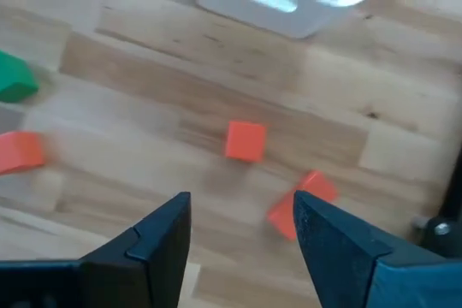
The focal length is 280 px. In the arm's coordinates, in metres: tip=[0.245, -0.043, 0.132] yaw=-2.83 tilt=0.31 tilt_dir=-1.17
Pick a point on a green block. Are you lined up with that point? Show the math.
Green block: pixel (0, 72)
Spot straight below the gripper: (234, 166)
Offset right in the picture ≈ -0.188 m
Offset up in the picture ≈ 0.079 m
Picture right, in the arm's axes = (cos(yaw), sin(yaw)) = (cos(-2.83), sin(-2.83)) = (-0.952, -0.307)
Picture up, in the arm's axes = (-sin(yaw), cos(yaw)) = (0.307, -0.952)
Move = offset right · picture right + offset up · picture up = -0.188 · (-0.952, -0.307) + 0.079 · (0.307, -0.952) = (0.203, -0.017) m
Goal = tip + move = (0.245, -0.043) + (0.203, -0.017) = (0.448, -0.060) m
Distance to move = √(0.203² + (-0.017)²) = 0.204 m
Lined up (within 0.02 m)? 0.204 ≥ 0.02, so no
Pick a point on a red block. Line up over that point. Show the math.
Red block: pixel (11, 153)
Spot straight below the gripper: (234, 166)
Offset right in the picture ≈ -0.181 m
Offset up in the picture ≈ 0.014 m
Picture right, in the arm's axes = (cos(yaw), sin(yaw)) = (cos(-2.83), sin(-2.83)) = (-0.952, -0.307)
Picture up, in the arm's axes = (-sin(yaw), cos(yaw)) = (0.307, -0.952)
Move = offset right · picture right + offset up · picture up = -0.181 · (-0.952, -0.307) + 0.014 · (0.307, -0.952) = (0.177, 0.042) m
Goal = tip + move = (0.245, -0.043) + (0.177, 0.042) = (0.422, -0.001) m
Distance to move = √(0.177² + 0.042²) = 0.182 m
Already lined up (within 0.02 m)? 0.182 ≥ 0.02, so no
